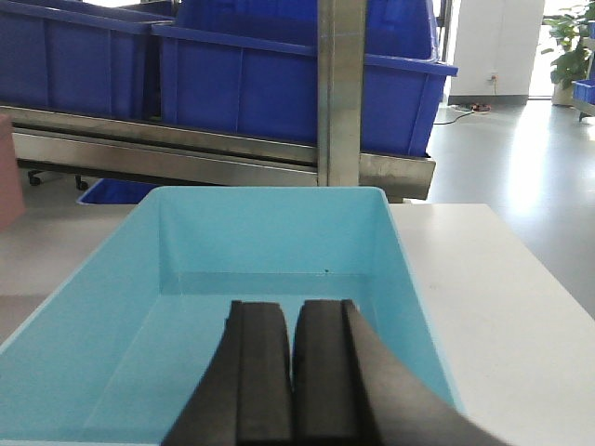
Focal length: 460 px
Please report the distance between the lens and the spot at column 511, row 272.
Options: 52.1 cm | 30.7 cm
52.1 cm
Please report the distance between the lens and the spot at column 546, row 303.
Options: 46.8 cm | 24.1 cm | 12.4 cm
46.8 cm
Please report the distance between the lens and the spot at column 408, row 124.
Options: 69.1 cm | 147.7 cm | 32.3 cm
69.1 cm
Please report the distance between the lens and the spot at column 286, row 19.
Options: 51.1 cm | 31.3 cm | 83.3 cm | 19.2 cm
83.3 cm
